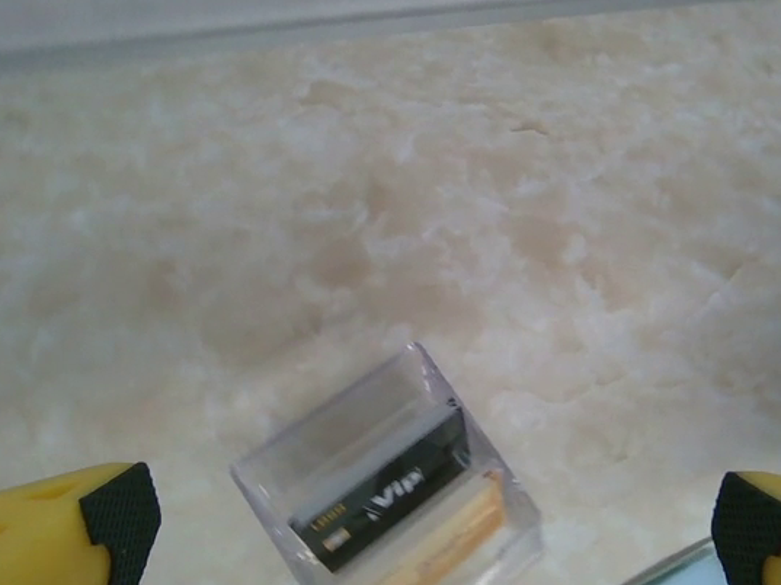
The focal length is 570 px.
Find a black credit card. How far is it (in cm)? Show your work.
Pixel: (429, 463)
Edges: (310, 548), (465, 433)
Size in pixels = √((465 - 310)² + (548 - 433)²) = 193 px
Actual size ≈ 8.6 cm
Distance = focal length · actual size / size in pixels = 570 · 8.6 / 193 = 25.4 cm
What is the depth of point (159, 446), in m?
0.306
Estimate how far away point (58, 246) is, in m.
0.353
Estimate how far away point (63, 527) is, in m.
0.073
